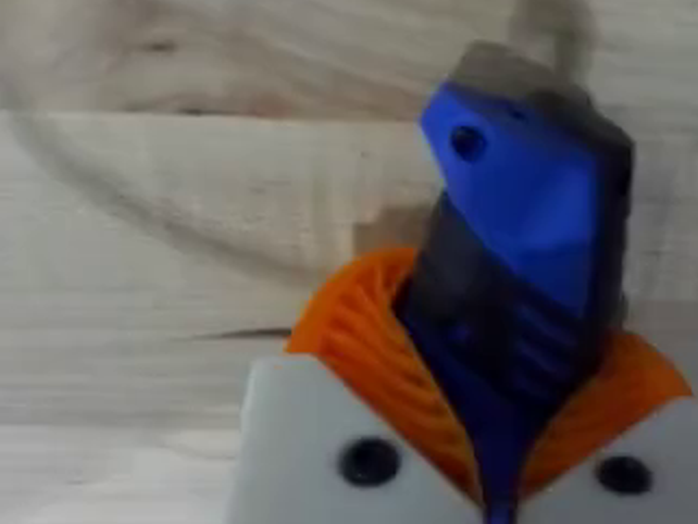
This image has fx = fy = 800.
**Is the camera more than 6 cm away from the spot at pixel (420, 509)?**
Yes

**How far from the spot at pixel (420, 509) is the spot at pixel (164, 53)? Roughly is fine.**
11 cm

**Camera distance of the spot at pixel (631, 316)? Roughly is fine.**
20 cm

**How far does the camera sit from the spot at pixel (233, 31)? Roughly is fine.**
18 cm

